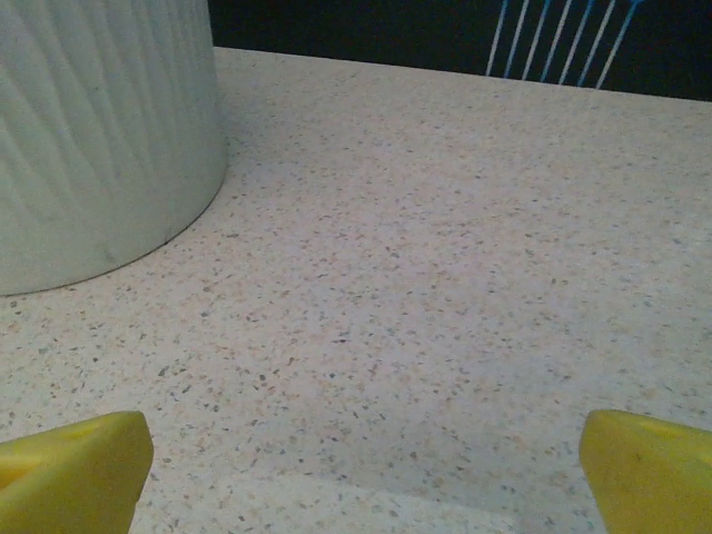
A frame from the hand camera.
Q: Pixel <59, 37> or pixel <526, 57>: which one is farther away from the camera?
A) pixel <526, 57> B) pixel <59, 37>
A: A
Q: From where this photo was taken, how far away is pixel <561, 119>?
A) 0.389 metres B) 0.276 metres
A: A
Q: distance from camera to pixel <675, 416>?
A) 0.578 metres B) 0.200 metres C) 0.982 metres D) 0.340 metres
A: B
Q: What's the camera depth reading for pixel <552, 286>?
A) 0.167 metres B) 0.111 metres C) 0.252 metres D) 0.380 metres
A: C
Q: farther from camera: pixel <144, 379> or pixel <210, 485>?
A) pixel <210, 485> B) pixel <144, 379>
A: B
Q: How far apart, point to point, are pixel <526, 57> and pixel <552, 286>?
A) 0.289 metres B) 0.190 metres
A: A
